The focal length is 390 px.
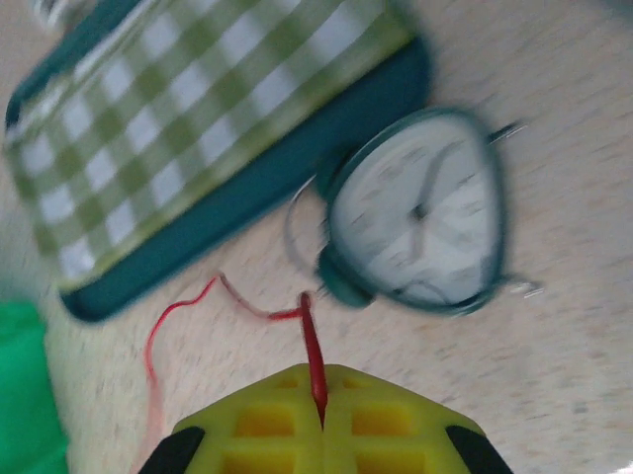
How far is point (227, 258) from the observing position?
0.253 m

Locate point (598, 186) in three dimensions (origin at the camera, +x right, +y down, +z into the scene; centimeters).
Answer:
(13.3, -2.6, 18.1)

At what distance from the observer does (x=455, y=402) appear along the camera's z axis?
0.649 feet

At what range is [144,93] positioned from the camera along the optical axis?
0.908 ft

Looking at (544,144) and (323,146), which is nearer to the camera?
(544,144)

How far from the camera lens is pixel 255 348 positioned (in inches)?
9.51

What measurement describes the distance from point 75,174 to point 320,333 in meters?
0.229

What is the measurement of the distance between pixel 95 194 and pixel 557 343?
312mm

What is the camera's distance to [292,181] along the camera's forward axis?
0.763ft

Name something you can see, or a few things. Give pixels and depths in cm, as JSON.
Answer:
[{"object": "teal alarm clock", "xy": [425, 223], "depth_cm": 16.6}]

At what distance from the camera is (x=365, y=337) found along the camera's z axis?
0.217 metres

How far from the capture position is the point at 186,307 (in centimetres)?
26.3

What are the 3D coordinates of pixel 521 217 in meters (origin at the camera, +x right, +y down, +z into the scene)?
(0.102, -0.012, 0.192)

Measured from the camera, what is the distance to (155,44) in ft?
0.902

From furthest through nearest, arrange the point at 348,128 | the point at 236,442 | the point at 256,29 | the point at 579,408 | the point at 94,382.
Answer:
the point at 94,382 → the point at 256,29 → the point at 348,128 → the point at 579,408 → the point at 236,442

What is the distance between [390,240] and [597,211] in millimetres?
101

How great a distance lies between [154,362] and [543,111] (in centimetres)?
28.3

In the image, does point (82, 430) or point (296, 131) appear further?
point (82, 430)
